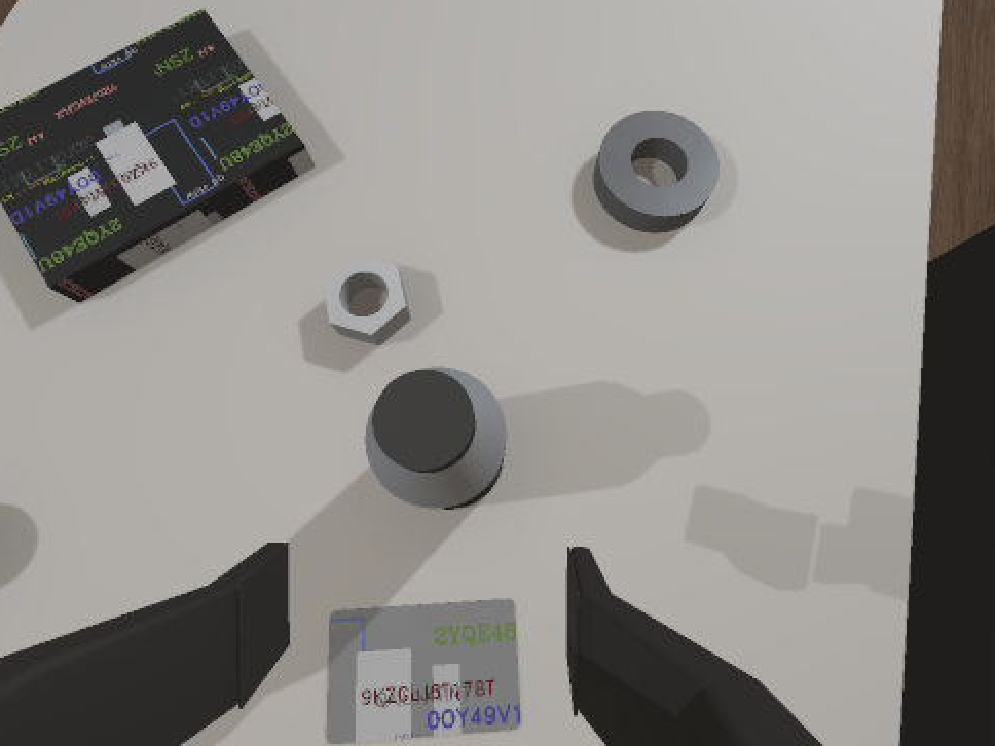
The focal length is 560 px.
Is the card further left than the gripper is? Yes
Is the roll of tape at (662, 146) further left than the gripper is? No
Is the nut further left than the gripper is? Yes
Is the box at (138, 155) further left than the gripper is? Yes
Is the point at (399, 183) further left than the gripper is? Yes
